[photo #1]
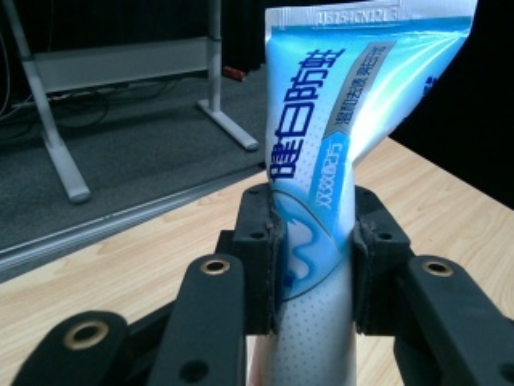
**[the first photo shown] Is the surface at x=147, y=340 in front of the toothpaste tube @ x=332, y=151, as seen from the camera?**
yes

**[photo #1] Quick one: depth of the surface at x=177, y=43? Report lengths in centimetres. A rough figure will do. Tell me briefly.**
The surface at x=177, y=43 is at a depth of 152 centimetres.

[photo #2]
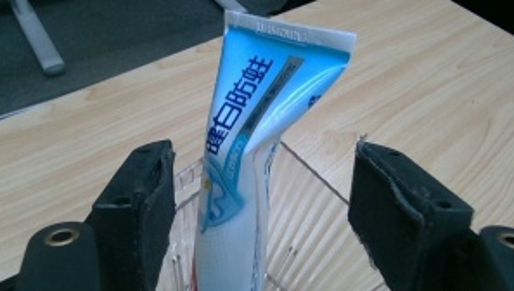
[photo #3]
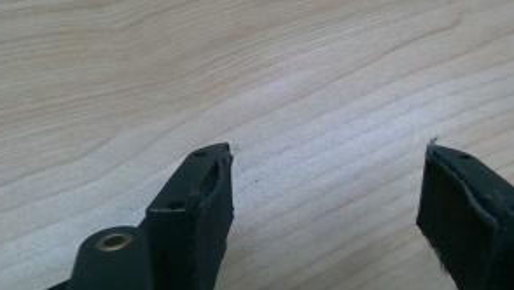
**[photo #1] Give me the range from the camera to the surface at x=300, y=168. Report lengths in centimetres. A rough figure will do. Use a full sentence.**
Seen from the camera, the surface at x=300, y=168 lies at a depth of 9 centimetres.

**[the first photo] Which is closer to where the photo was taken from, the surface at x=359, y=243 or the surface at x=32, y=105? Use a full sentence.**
The surface at x=359, y=243 and the surface at x=32, y=105 differ in depth, and the closer of them is the surface at x=359, y=243.

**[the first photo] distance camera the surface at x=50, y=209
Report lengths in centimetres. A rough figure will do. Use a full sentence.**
Along the camera's viewing axis, the surface at x=50, y=209 is 122 centimetres out.

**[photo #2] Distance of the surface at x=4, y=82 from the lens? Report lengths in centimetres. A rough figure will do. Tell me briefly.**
The surface at x=4, y=82 is at a depth of 113 centimetres.

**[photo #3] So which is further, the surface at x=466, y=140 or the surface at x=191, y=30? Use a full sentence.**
From the camera's viewpoint, the farther of the surface at x=466, y=140 and the surface at x=191, y=30 is the surface at x=191, y=30.

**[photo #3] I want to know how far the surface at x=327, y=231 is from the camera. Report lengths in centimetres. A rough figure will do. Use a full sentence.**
The z-distance from the camera to the surface at x=327, y=231 is 12 centimetres.

